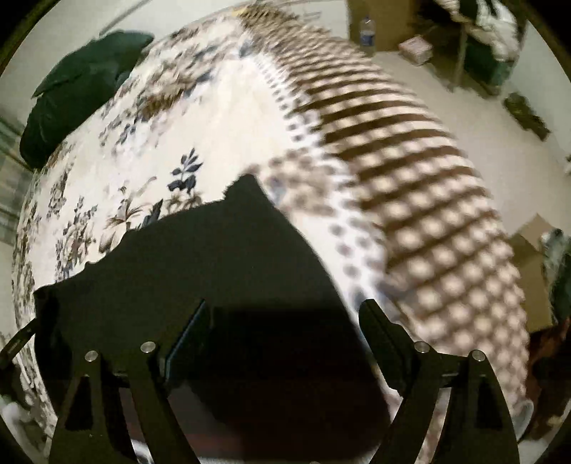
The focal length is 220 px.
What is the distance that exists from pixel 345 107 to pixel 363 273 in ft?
0.734

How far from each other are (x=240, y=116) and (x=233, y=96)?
0.223 feet

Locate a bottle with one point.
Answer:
[367,32]

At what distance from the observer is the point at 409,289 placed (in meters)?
0.185

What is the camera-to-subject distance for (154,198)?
270 mm

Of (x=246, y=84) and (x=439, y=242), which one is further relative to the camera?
(x=246, y=84)

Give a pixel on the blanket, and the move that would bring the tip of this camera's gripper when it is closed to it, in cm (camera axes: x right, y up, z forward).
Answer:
(221, 118), offset (-10.5, 23.1, 16.1)

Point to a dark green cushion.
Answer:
(71, 93)

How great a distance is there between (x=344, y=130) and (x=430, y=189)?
127mm

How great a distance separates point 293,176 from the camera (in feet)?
0.781

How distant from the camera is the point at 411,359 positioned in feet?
0.222

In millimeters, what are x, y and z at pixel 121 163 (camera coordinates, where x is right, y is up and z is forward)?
(-327, 156, 315)

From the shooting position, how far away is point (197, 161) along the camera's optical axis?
0.272m

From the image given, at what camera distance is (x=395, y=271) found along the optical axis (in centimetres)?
19.2

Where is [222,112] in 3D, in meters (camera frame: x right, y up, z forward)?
(-0.106, 0.209, 0.294)

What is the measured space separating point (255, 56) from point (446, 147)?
414 millimetres

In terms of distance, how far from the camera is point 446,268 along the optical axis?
0.183m

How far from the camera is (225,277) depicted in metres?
0.193
